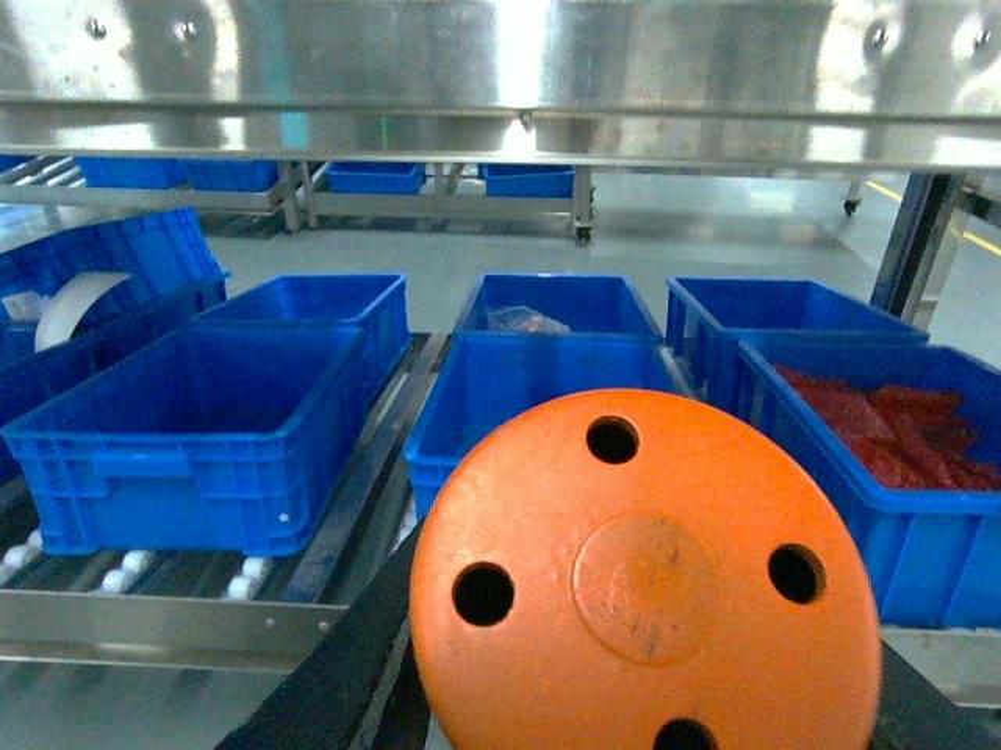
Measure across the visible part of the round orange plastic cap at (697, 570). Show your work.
Actual size ≈ 4.8 cm
Edge pixels: (413, 570), (864, 570)
Size in the image = 864 − 413 = 451 px
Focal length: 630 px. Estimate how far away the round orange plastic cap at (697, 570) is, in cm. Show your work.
Depth = focal length × actual size / size in the image = 630 × 4.8 / 451 = 6.7 cm
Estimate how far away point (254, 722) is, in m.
0.063
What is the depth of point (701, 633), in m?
0.063
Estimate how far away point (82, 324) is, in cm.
105.8
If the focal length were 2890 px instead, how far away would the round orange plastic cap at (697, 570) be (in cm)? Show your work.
Depth = focal length × actual size / size in the image = 2890 × 4.8 / 451 = 30.8 cm
